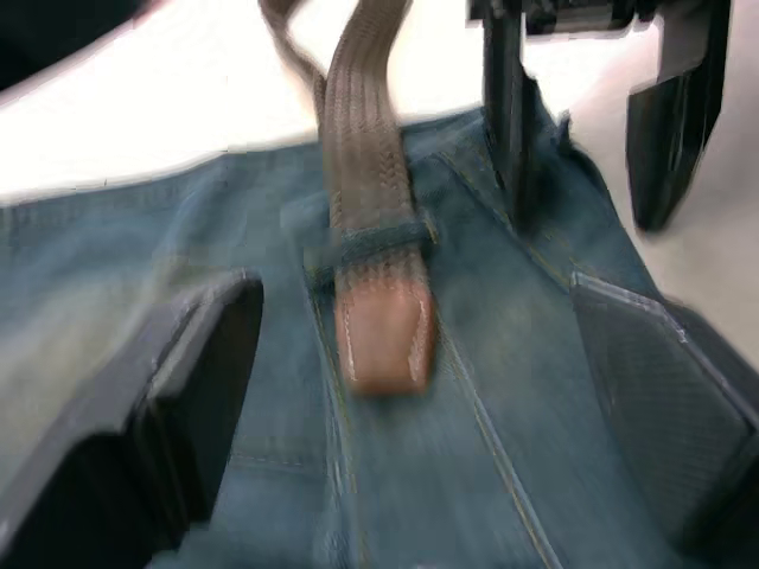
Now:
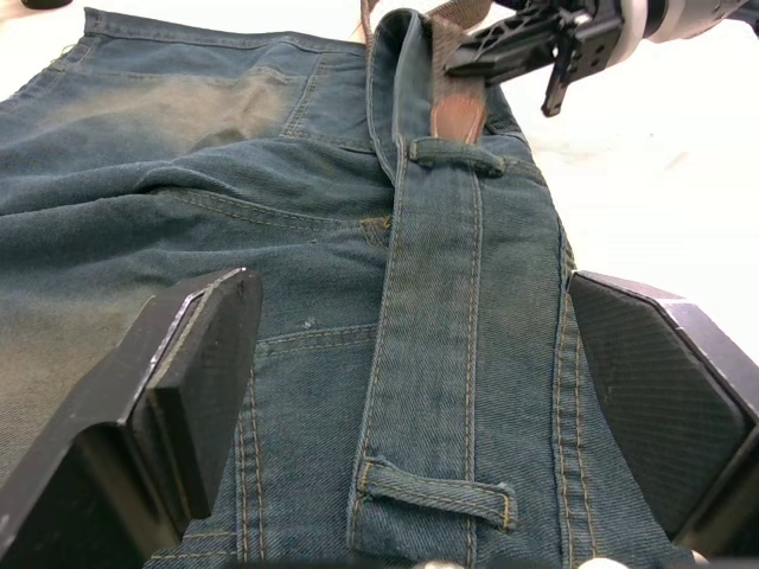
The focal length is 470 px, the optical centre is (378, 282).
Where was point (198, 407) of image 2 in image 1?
on the gripper
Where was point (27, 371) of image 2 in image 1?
out of view
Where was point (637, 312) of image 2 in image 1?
on the gripper
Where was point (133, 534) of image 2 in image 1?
on the gripper
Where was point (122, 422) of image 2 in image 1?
on the gripper
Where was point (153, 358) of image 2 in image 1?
on the gripper
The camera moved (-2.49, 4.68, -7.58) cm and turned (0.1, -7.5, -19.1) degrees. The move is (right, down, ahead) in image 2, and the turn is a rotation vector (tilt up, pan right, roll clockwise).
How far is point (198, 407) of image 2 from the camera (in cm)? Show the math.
Same point in image 1: it moves with the camera, so can't triangulate
Depth by eye ~ 6.6 cm
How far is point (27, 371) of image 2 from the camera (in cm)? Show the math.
Same point in image 1: out of view, so can't triangulate
Depth by eye ~ 20.5 cm
